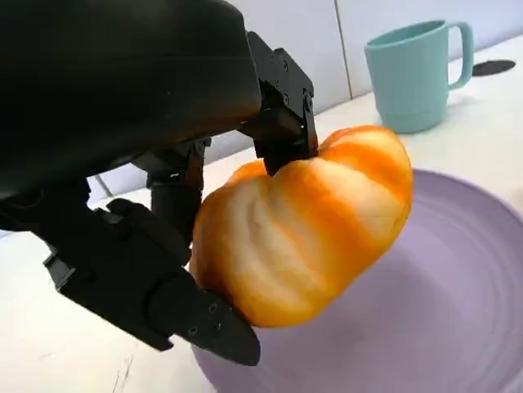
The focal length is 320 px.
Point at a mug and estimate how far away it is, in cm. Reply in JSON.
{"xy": [407, 59], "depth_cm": 31.3}
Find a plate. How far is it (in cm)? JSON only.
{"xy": [429, 322], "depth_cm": 17.0}
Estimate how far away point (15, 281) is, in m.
0.36
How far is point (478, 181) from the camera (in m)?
0.26
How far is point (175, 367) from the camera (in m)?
0.20
